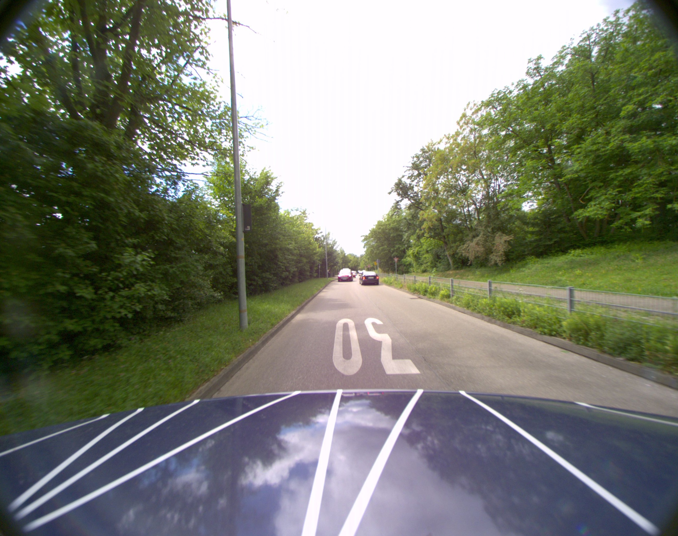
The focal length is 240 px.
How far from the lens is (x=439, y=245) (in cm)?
3168

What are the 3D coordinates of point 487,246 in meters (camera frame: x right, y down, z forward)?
(11.81, -1.90, 19.11)

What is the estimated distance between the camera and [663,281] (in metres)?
9.30

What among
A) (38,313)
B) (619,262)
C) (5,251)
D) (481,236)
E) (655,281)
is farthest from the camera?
(481,236)

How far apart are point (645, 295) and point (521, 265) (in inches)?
405

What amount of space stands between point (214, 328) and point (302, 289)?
1016cm

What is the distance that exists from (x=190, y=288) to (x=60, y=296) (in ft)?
7.31

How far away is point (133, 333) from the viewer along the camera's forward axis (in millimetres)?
4766

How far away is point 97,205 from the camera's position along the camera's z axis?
10.6 feet

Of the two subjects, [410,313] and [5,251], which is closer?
[5,251]

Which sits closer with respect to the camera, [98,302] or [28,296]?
[28,296]

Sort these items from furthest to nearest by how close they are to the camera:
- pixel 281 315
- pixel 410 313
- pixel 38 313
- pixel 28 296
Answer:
pixel 410 313 > pixel 281 315 > pixel 38 313 > pixel 28 296

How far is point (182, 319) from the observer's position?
262 inches

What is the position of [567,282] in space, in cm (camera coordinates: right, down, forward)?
(1182, 58, 1238)

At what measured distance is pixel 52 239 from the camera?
3.00m

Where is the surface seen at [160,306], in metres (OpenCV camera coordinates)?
(-3.40, 0.67, 4.49)

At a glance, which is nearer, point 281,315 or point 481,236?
point 281,315

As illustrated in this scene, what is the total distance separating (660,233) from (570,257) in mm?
10973

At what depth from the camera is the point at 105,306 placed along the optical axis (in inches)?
140

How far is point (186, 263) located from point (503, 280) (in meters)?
18.9

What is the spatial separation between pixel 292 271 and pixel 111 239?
1499 cm

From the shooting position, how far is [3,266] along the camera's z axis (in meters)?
2.67

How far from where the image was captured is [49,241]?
306 cm
